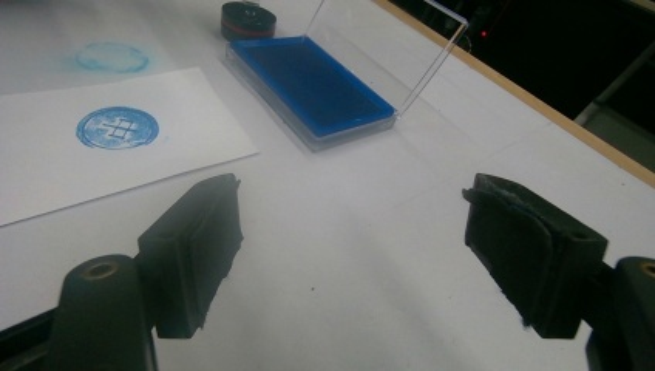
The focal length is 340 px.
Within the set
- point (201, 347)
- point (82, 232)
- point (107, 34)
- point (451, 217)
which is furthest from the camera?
point (107, 34)

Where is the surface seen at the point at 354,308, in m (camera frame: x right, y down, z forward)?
(0.014, 0.061, 0.167)

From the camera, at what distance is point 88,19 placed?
28.7 centimetres

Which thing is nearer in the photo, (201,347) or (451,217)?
(201,347)

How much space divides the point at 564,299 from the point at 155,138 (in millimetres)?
219

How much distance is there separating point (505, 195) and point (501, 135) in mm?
285

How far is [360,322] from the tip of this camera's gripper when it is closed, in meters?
0.079

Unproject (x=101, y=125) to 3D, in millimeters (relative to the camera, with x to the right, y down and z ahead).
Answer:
(-140, -37, 207)

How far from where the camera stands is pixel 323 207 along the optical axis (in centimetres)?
20.8

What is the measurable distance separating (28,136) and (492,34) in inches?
77.53

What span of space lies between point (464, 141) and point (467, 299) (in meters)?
0.164

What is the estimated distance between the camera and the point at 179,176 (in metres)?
0.195

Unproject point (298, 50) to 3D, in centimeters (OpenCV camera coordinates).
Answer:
(-2.6, -12.6, 31.3)

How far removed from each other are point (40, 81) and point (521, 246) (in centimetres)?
28.8

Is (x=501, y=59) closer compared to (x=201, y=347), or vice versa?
(x=201, y=347)

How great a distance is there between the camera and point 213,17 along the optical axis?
0.348 m

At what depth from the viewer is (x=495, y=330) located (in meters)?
0.179

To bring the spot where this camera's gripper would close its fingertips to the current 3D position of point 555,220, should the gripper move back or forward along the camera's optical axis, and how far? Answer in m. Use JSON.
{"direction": "back", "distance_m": 0.041}

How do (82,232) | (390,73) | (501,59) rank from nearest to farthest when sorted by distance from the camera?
1. (82,232)
2. (390,73)
3. (501,59)

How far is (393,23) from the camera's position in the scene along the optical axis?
0.971 feet

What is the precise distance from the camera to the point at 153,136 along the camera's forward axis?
212 mm

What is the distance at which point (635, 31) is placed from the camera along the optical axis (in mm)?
1241

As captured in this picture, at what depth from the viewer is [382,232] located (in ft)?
0.677

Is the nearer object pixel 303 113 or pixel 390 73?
pixel 303 113

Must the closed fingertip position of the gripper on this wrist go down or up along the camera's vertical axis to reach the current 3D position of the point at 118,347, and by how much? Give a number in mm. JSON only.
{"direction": "down", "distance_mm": 16}

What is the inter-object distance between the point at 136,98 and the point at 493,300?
0.265 metres

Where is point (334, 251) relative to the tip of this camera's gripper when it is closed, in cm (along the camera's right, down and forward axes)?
(-0.5, 3.0, 7.5)
